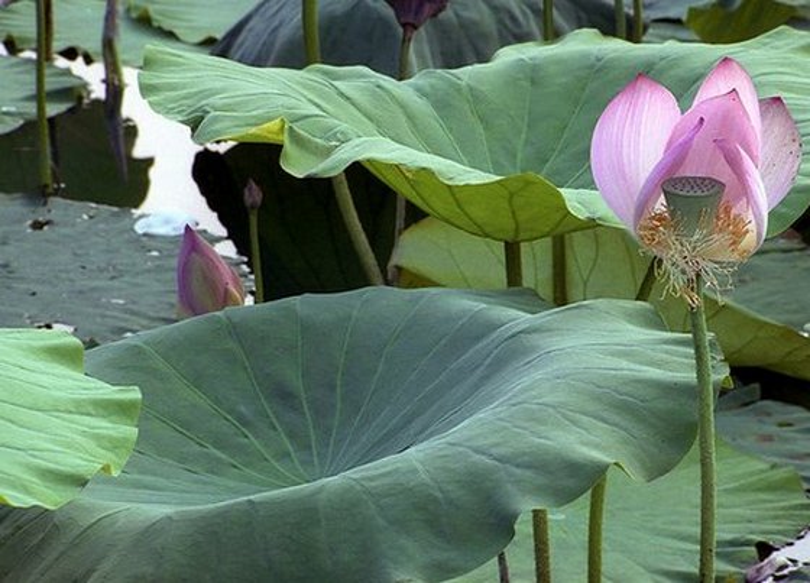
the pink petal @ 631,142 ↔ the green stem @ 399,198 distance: 0.8 meters
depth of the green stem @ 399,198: 2.8 meters
